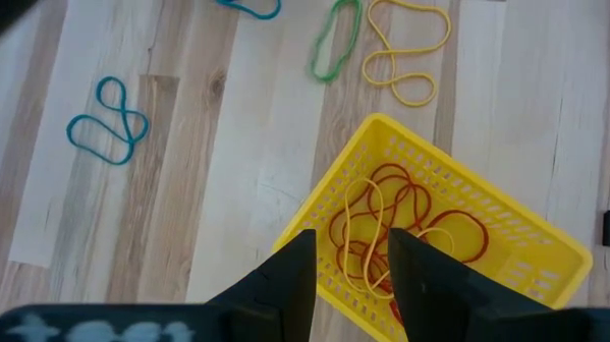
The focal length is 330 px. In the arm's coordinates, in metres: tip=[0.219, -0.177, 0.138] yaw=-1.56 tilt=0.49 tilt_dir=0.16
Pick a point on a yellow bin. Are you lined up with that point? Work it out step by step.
Yellow bin: pixel (527, 259)
Where the gripper would land: (354, 237)
Gap right in the picture ≈ 0.118 m
Gap up in the picture ≈ -0.015 m
Picture right, in the arm's axes = (cos(yaw), sin(yaw)) = (cos(-1.56), sin(-1.56)) = (0.011, -1.000)
Picture up, in the arm's axes = (-sin(yaw), cos(yaw)) = (1.000, 0.011)
Move = gap right * picture right + gap up * picture up = 0.118 * (0.011, -1.000) + (-0.015) * (1.000, 0.011) = (-0.014, -0.118) m
Goal = tip + move = (0.219, -0.177) + (-0.014, -0.118) = (0.205, -0.295) m
Length of the move = sqrt((-0.014)^2 + (-0.118)^2) = 0.119 m
Lined up (within 0.02 m)? 0.119 >= 0.02, so no
